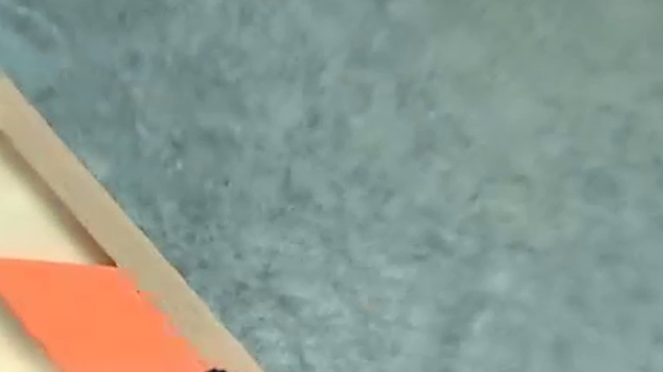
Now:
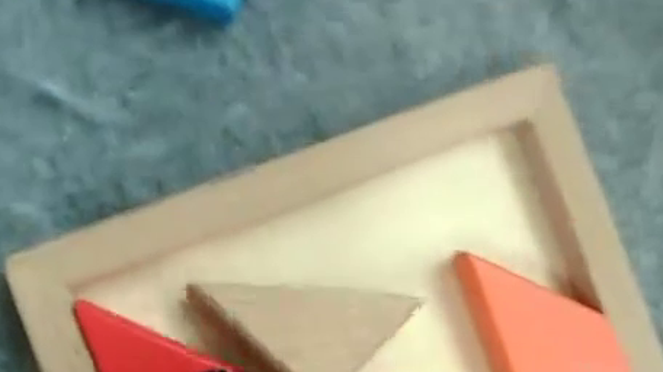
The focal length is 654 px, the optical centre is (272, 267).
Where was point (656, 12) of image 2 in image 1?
[112, 0]
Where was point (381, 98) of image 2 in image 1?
out of view
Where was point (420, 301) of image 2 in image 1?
out of view
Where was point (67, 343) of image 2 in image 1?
out of view
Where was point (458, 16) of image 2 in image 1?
out of view
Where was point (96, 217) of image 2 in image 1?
out of view
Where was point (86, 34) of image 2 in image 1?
out of view
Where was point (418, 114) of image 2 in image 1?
out of view
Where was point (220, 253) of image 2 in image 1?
out of view
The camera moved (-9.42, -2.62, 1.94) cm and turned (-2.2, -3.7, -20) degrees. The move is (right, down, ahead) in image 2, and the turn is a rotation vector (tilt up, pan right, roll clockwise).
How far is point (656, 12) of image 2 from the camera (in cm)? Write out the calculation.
Match in image 1: (112, 0)
Lens distortion: small
Without the rotation = (112, 0) rotated by (2.2, 3.7, 20) degrees = (258, -59)
Shift in x = 258 − 656 = -398 px
Pixels from centre = 258 − 272 = -14 px
Depth = (focal length × move right − pixels from centre × move ahead) ÷ shift = (654 × (-9.42) − (-14) × 1.94) ÷ (-398) = (-6160.68 − (-27.16)) ÷ (-398) = -6133.52 ÷ (-398) = 15.4 cm
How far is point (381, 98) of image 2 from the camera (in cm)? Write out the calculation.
Match in image 1: out of view, so can't triangulate
Estimated depth ≈ 14.4 cm
